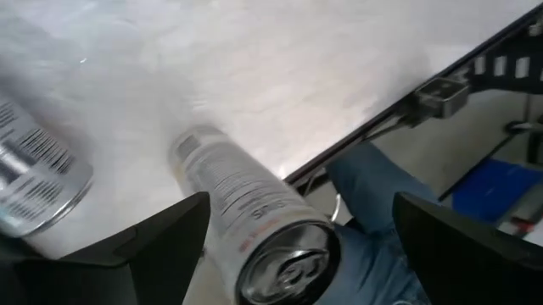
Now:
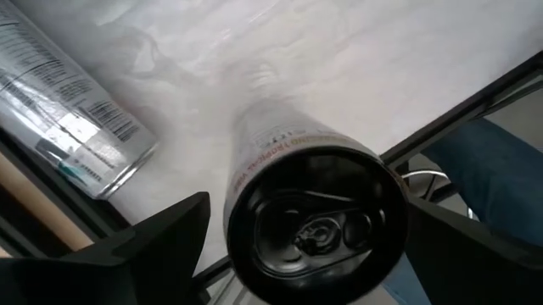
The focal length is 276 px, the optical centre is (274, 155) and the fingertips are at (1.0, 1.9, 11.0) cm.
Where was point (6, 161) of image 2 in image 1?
out of view
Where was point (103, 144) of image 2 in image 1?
[38, 181]
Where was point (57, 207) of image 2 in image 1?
out of view
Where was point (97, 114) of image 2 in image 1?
[29, 148]
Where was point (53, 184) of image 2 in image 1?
out of view
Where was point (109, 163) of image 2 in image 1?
[47, 201]
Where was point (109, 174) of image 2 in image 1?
[46, 211]
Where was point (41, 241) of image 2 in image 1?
out of view
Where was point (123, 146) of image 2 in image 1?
[61, 181]
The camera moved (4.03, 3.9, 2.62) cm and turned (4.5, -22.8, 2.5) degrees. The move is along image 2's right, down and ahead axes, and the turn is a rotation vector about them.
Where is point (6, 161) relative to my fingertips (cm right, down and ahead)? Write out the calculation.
Match in image 1: out of view, so can't triangulate
Depth by eye ≈ 20.3 cm
Right of the camera ≈ -20.0 cm
Down from the camera ≈ 0.4 cm
Offset = (right, down, depth) − fingertips = (-20.0, 0.4, 20.3) − (1.0, 1.9, 11.0) = (-21.0, -1.5, 9.3) cm
Between the fingers? no
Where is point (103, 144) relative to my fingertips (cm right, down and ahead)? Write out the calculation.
Match in image 1: (38, 181)
Lens distortion: small
Corrected for the turn = (38, 181) rotated by (-4.5, 22.8, -2.5) degrees = (186, 202)
Disparity in x = 186 − 103 = 83 px
Pixels from centre = 186 − 274 = -88 px
Depth = (focal length × move right − pixels from centre × move ahead) / disparity = (276 × 4.03 − (-88) × 2.62) / 83 = (1112.28 − (-230.56)) / 83 = 1342.84 / 83 = 16.2 cm
Right of the camera = (x − centre x) × depth / focal length = (103 − 274) × 16.2 / 276 = -10.0 cm
Down from the camera = (y − centre y) × depth / focal length = (144 − 155) × 16.2 / 276 = -0.6 cm
Offset = (right, down, depth) − fingertips = (-10.0, -0.6, 16.2) − (1.0, 1.9, 11.0) = (-11.0, -2.5, 5.2) cm
Between the fingers? no
